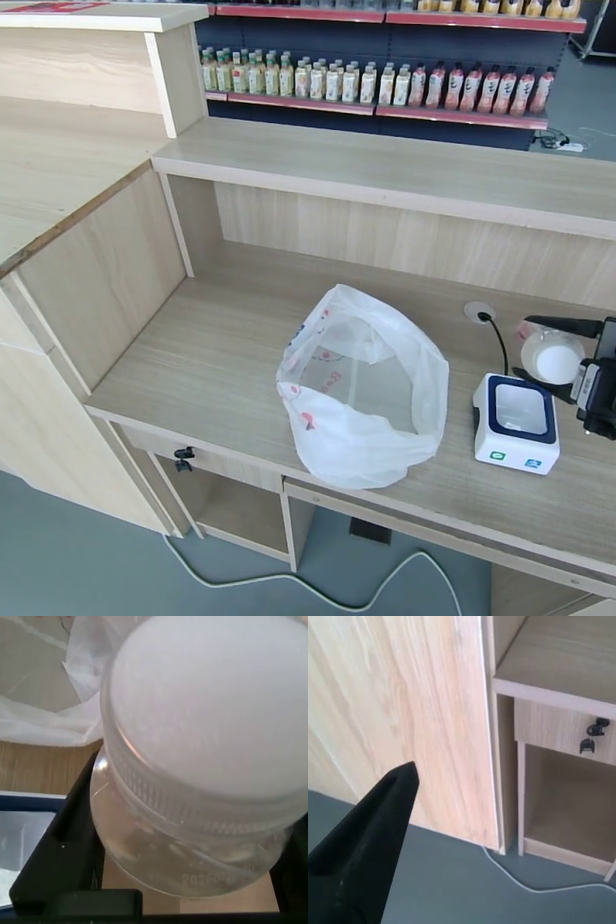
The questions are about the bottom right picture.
Less than 46 centimetres from the camera: is that where point column 468, row 907 is?
Answer: no
Which is at less depth: point column 445, row 638 or point column 602, row 899?
Answer: point column 445, row 638
Please report the distance between the lens and point column 441, row 678. No need to be exact.
Answer: 58 centimetres
As seen in the photo, which lies farther from the camera: point column 447, row 808 or point column 469, row 689?
Answer: point column 447, row 808
Distance of point column 528, row 765 from the lens? No need to be exact.
Answer: 74 centimetres
